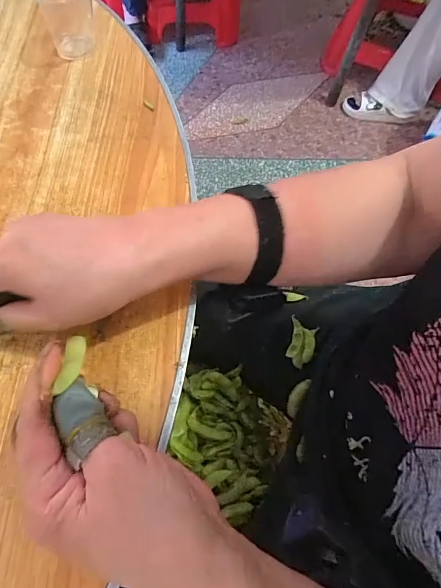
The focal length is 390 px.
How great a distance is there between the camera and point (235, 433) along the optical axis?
0.51 m

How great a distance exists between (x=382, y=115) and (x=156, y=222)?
140.8 centimetres

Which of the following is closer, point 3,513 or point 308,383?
point 3,513

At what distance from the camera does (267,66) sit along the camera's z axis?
58.65 inches

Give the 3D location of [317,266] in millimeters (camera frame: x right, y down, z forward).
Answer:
(65, -22, 292)

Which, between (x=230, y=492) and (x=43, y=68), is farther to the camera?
(x=230, y=492)

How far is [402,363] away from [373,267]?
2.79 inches

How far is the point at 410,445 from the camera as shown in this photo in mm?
279

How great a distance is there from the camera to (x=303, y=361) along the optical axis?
48.6cm

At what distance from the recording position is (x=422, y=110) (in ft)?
4.56

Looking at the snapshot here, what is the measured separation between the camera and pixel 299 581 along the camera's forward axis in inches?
8.72

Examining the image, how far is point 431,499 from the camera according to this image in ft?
0.79

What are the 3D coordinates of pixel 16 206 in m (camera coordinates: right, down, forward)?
(-0.180, -0.078, 0.311)

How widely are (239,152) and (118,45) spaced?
3.091 feet

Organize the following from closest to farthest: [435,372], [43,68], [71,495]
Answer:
1. [71,495]
2. [435,372]
3. [43,68]

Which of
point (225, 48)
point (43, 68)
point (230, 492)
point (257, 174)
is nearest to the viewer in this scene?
point (43, 68)

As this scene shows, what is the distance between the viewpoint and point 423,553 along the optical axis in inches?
9.08

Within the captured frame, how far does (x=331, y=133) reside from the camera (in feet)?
4.50

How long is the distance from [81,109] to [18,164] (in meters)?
0.09

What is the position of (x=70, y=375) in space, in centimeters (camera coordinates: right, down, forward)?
(-8.3, 4.3, 20.6)

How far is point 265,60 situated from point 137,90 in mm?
1344

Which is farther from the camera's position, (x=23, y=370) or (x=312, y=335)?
(x=312, y=335)

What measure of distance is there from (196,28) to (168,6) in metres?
0.13
